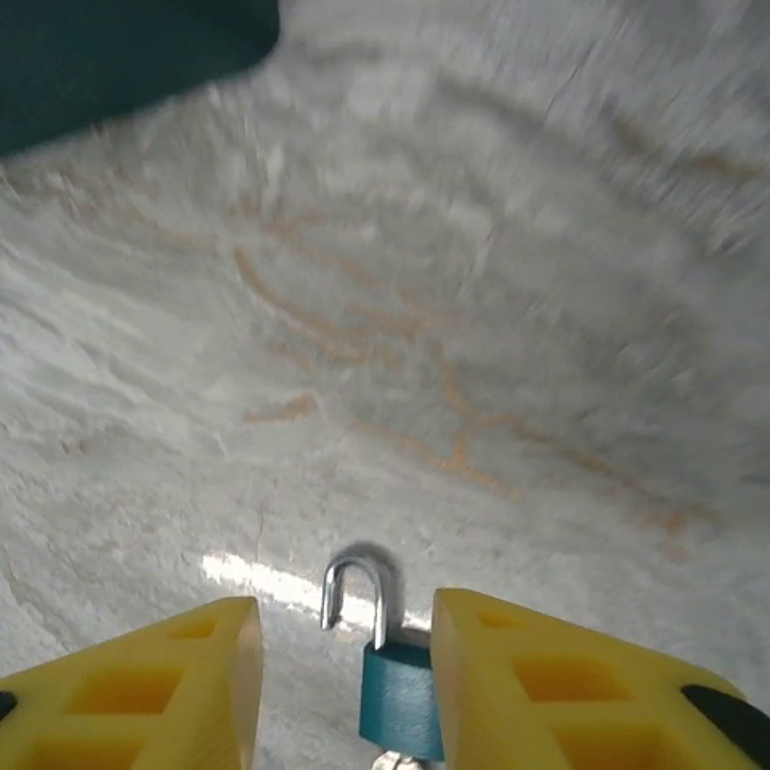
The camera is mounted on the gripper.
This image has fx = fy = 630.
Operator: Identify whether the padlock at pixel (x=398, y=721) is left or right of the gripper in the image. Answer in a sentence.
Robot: To center on the padlock at pixel (x=398, y=721), the arm must translate right.
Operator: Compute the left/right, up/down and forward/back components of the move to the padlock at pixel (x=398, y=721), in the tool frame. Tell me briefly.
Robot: Go 0.5 inches right, 2.8 inches down and 1.4 inches forward.
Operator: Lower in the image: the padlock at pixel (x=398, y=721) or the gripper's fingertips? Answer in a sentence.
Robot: The padlock at pixel (x=398, y=721) is lower in the image.
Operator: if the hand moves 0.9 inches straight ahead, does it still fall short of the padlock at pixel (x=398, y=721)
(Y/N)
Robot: Y
